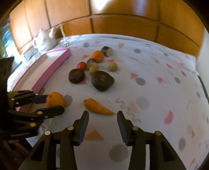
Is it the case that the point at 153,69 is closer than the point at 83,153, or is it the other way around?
the point at 83,153

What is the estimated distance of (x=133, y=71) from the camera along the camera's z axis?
21.7 centimetres

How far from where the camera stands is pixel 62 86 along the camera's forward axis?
19.6 cm

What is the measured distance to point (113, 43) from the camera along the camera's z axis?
296 mm

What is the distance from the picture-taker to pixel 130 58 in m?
0.258

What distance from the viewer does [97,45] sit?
0.316 meters

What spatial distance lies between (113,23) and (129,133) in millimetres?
502

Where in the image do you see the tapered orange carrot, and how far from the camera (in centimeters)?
(98,106), 14.0 centimeters

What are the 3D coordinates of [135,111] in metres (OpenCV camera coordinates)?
(0.063, 0.039, 0.145)

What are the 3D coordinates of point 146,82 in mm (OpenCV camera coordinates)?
(114, -24, 189)

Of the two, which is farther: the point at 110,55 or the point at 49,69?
the point at 110,55

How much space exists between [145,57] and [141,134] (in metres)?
0.289

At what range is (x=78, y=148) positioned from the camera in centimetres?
10.6

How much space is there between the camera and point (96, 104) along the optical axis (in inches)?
5.59

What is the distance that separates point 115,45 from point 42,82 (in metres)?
0.304

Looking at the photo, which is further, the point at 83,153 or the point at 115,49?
the point at 115,49

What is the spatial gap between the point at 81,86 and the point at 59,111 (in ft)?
0.278

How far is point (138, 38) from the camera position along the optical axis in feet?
1.130
